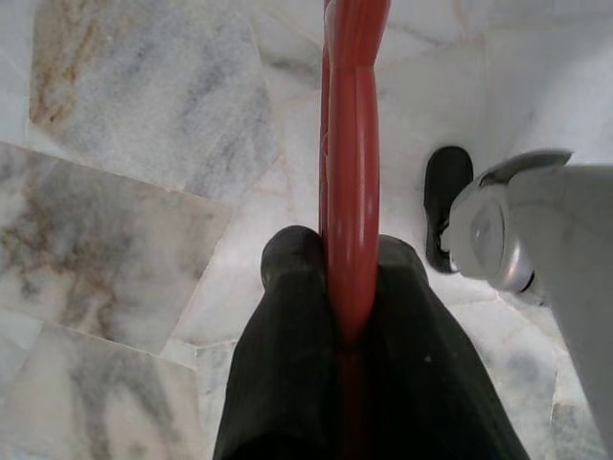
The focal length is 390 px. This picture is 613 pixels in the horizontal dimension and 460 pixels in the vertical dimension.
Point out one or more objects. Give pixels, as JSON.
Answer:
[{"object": "red hanger", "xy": [353, 145]}]

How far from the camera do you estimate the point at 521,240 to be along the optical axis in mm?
243

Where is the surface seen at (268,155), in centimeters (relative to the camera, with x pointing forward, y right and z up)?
(62.2, -6.6, 12.0)

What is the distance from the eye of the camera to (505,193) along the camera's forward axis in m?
0.264

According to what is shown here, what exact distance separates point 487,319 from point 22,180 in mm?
830

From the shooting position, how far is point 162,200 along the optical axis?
0.656 metres

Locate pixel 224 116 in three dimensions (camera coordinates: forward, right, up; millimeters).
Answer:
(615, -135, 181)

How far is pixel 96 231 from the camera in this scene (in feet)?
2.235

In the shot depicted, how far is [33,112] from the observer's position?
0.647m

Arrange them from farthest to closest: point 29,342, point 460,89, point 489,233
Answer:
point 29,342 > point 460,89 > point 489,233

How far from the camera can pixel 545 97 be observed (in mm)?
567

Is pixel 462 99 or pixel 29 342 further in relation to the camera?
pixel 29 342

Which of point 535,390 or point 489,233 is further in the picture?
point 535,390

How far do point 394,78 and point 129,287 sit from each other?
0.571 meters

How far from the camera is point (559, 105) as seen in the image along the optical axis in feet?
1.862

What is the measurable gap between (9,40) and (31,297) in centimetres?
44.4

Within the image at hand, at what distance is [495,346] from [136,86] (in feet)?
2.382

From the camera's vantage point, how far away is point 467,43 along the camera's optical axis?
0.563 metres
